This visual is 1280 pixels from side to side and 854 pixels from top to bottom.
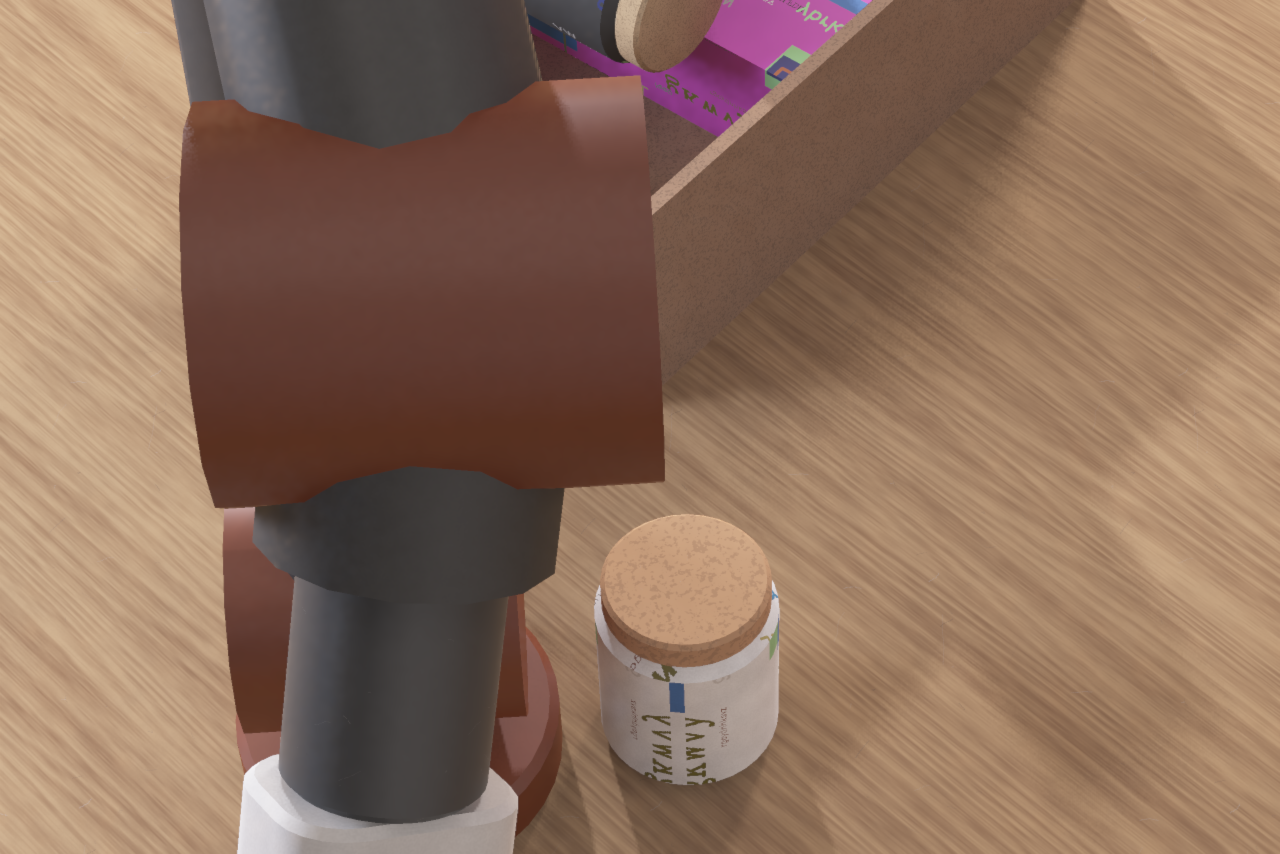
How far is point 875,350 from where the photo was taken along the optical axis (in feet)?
4.928

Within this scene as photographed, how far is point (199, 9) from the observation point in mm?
1009

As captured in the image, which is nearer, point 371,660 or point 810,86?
point 371,660

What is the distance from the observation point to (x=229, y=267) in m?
0.753

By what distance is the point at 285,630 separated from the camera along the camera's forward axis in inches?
48.10

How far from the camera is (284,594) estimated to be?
1221mm

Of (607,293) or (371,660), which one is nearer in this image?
(607,293)

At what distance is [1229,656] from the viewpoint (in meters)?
1.379

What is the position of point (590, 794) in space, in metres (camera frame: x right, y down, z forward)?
(-0.021, 0.159, 1.342)

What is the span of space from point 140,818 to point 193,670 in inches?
3.13

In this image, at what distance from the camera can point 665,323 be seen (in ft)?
4.795

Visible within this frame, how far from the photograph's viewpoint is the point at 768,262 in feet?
4.979

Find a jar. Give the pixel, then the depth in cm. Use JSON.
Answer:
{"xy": [687, 649], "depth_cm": 126.7}

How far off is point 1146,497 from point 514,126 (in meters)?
0.727

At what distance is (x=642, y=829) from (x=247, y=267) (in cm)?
62.2

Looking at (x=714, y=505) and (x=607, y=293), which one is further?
(x=714, y=505)

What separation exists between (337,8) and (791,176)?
0.737 meters

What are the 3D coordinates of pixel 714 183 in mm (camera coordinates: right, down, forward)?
(34, -112, 1431)
